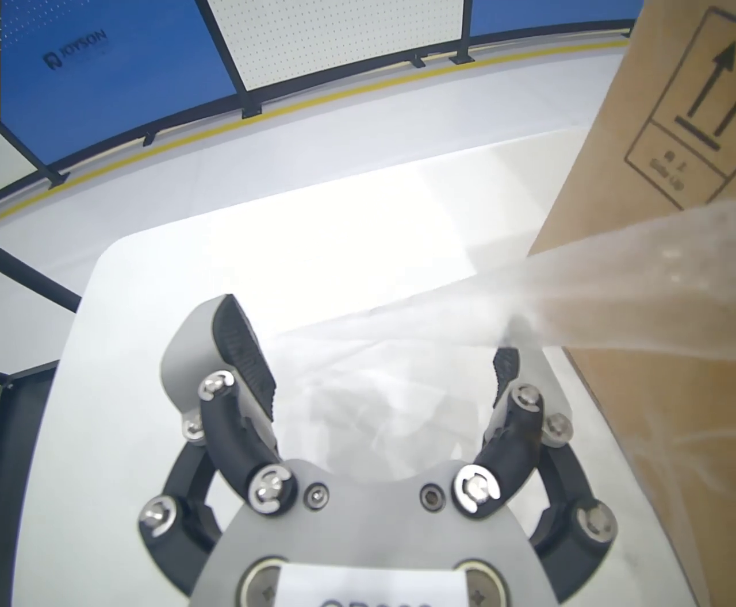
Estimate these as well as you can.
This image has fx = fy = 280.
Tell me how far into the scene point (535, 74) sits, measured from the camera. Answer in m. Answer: I'd say 1.66 m.
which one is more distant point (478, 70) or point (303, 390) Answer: Point (478, 70) is the more distant one.
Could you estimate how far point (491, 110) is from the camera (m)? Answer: 1.50 m or so.
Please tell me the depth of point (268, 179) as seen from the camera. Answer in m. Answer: Close to 1.42 m.
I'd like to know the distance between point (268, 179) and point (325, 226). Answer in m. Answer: Best guess: 1.40 m.
